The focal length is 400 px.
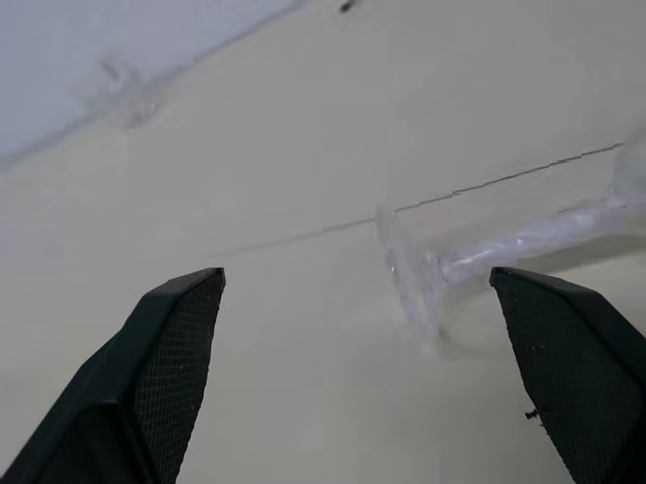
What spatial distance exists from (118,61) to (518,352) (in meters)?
0.561

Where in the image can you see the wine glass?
(444,263)

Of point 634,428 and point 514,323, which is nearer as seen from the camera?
point 634,428

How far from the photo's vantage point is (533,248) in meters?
0.162

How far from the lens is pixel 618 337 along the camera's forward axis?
0.064m

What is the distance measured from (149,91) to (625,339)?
57.2cm

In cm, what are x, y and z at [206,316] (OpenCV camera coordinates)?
(-2.5, 1.6, 8.8)

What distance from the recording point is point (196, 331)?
81mm

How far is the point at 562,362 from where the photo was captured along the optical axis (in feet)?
0.240

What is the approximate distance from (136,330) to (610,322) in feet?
0.263

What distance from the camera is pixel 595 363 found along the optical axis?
0.065 meters

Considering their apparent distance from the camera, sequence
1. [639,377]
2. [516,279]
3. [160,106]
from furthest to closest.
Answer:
[160,106] → [516,279] → [639,377]

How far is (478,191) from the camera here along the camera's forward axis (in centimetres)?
20.9

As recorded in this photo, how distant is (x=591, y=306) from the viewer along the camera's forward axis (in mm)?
71

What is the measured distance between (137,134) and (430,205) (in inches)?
15.16

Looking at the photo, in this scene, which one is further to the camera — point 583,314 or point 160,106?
point 160,106

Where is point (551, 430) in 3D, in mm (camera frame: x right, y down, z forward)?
(46, 37, 77)

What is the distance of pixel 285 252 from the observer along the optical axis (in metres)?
0.256
